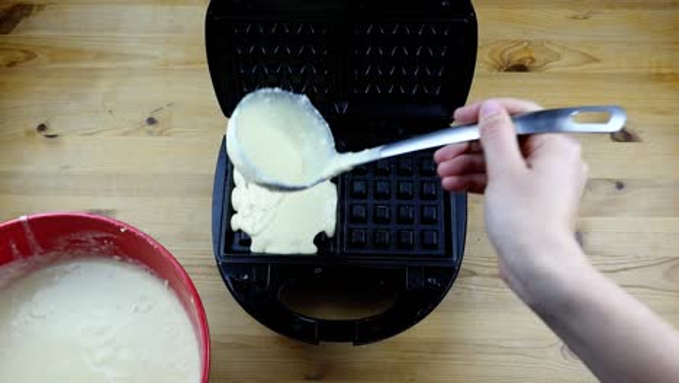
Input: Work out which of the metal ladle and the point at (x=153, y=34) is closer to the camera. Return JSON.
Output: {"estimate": "metal ladle"}
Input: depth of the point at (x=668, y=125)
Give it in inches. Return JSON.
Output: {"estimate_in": 45}
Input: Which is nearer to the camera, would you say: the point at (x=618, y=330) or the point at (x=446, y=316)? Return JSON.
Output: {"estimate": "point at (x=618, y=330)"}
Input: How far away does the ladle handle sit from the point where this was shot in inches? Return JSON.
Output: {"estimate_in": 34}
